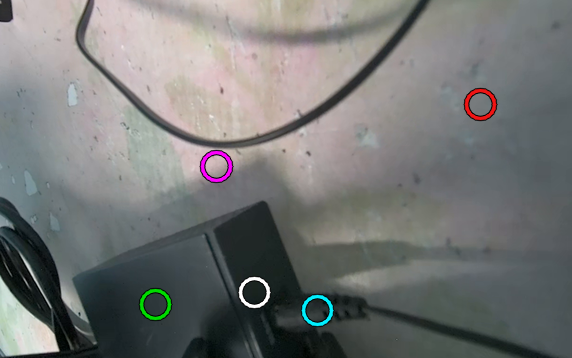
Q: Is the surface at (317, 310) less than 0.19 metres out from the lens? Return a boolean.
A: true
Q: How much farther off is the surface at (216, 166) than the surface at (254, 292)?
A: 0.025 metres
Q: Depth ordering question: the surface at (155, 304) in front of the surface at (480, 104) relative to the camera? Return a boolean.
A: false
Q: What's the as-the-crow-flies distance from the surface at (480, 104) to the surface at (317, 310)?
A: 0.057 metres
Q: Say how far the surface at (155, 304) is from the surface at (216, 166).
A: 0.045 metres
